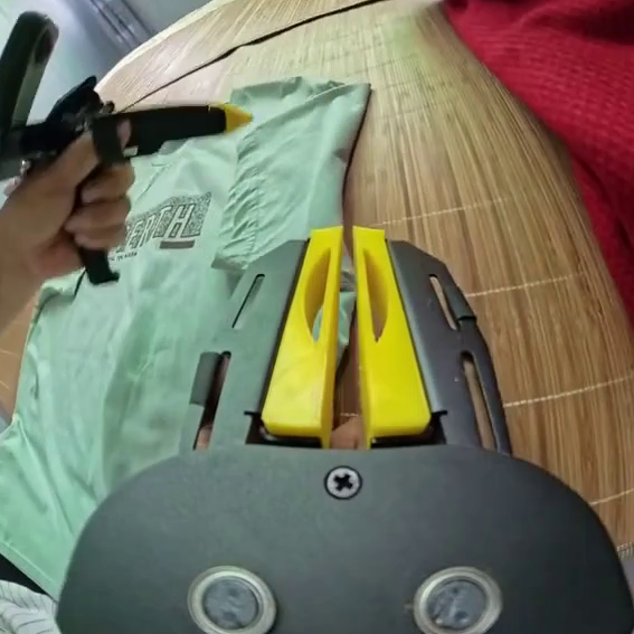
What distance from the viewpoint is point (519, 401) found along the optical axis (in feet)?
0.639

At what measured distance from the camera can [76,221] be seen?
0.599 feet

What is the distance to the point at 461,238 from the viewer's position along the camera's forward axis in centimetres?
24.8

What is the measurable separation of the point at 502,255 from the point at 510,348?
8.0 centimetres

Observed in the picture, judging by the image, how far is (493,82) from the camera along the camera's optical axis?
0.896 feet

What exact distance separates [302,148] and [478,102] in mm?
228

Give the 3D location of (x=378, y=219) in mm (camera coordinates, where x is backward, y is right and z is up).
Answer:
(-289, 60, 95)

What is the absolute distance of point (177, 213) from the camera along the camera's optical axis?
1.372 ft

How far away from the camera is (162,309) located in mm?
363

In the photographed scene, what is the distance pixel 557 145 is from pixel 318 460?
1.170 feet

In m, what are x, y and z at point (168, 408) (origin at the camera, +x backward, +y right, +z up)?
(-0.314, -0.159, -0.103)

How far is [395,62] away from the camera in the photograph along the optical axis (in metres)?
0.355

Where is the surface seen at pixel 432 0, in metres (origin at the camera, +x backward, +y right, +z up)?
(-0.374, 0.223, 0.624)

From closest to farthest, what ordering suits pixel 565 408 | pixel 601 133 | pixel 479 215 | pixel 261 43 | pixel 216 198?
pixel 601 133
pixel 565 408
pixel 479 215
pixel 216 198
pixel 261 43

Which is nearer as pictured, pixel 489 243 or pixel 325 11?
pixel 489 243

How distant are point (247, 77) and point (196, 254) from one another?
0.427 meters

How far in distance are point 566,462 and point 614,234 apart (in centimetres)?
17.8

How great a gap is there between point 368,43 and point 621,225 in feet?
1.660

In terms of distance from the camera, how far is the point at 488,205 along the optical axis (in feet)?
0.801

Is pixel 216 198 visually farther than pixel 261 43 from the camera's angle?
No

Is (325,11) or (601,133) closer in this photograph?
(601,133)

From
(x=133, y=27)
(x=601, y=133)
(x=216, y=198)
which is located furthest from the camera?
(x=133, y=27)

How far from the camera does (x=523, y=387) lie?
19.6cm
